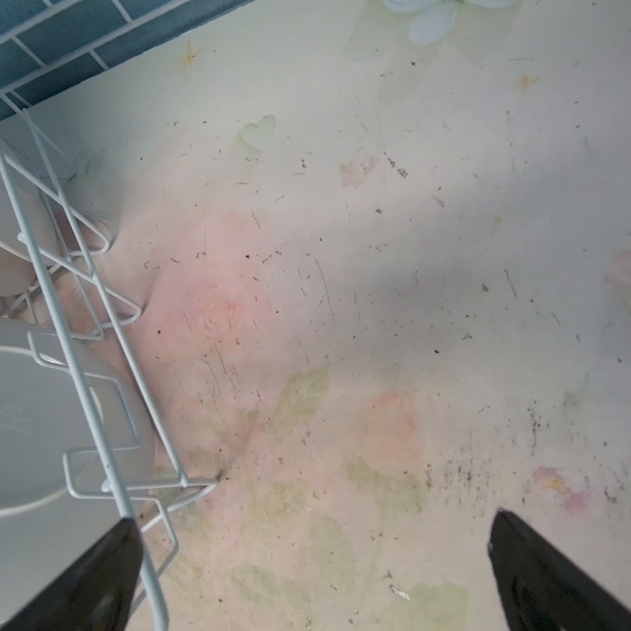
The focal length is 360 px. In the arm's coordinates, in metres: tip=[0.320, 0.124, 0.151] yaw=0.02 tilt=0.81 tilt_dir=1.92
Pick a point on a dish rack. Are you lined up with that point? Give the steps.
Dish rack: pixel (195, 487)
Going straight down, the gripper lands at: (381, 481)
Offset right in the picture ≈ -0.134 m
Offset up in the picture ≈ -0.006 m
Picture right, in the arm's axes = (cos(yaw), sin(yaw)) = (cos(0.02), sin(0.02)) = (1.000, 0.020)
Picture up, in the arm's axes = (-sin(yaw), cos(yaw)) = (-0.020, 1.000)
Move = offset right * picture right + offset up * picture up = -0.134 * (1.000, 0.020) + (-0.006) * (-0.020, 1.000) = (-0.134, -0.009) m
Goal = tip + move = (0.320, 0.124) + (-0.134, -0.009) = (0.186, 0.115) m
Length of the move = sqrt((-0.134)^2 + (-0.009)^2) = 0.134 m
Lined up (within 0.02 m)? 0.134 >= 0.02, so no
